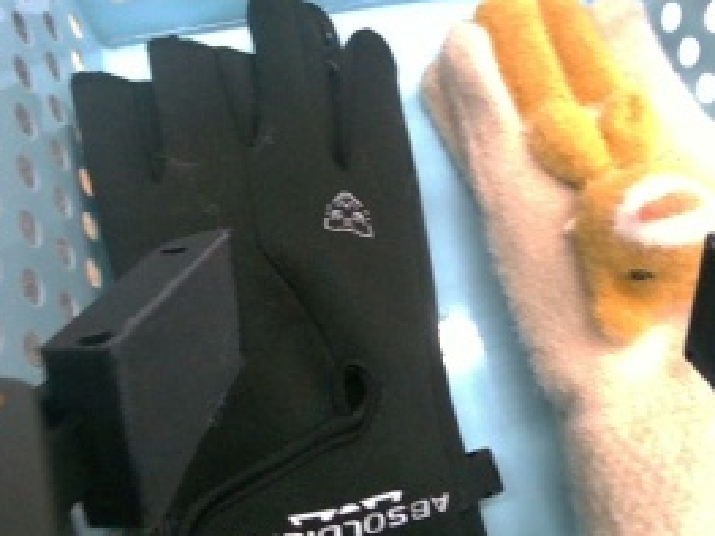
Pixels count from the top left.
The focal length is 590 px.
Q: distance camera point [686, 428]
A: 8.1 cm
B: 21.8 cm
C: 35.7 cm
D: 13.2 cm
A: D
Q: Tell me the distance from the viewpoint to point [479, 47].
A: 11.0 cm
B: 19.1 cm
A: B
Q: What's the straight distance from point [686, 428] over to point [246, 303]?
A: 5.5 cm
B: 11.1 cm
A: B
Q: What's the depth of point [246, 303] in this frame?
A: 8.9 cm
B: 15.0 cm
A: B
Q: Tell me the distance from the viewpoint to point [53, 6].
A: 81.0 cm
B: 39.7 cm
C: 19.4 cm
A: C
